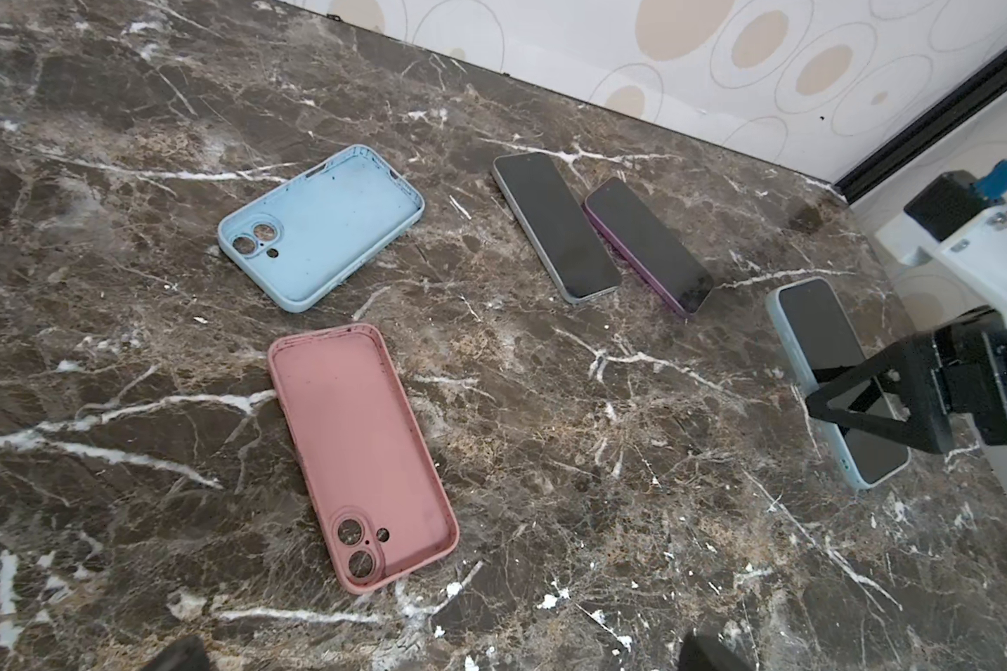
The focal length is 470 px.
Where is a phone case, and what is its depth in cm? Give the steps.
Location: (374, 484)
Endpoints: (320, 331), (405, 574)
Size in the image = sqrt((405 - 320)**2 + (574 - 331)**2) = 257 px
Physical size ~ 15.1 cm
Distance = focal length * physical size / size in the image = 470 * 15.1 / 257 = 27.6 cm
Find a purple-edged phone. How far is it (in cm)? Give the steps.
Location: (622, 218)
Endpoints: (596, 189), (701, 303)
Size in the image = sqrt((701 - 596)**2 + (303 - 189)**2) = 155 px
Physical size ~ 14.5 cm
Distance = focal length * physical size / size in the image = 470 * 14.5 / 155 = 44.0 cm
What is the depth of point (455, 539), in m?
0.276
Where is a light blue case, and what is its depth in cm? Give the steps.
Location: (332, 218)
Endpoints: (288, 181), (357, 267)
Size in the image = sqrt((357 - 288)**2 + (267 - 181)**2) = 110 px
Physical size ~ 7.9 cm
Distance = focal length * physical size / size in the image = 470 * 7.9 / 110 = 33.8 cm
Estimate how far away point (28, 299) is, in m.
0.258
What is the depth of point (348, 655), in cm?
24.4
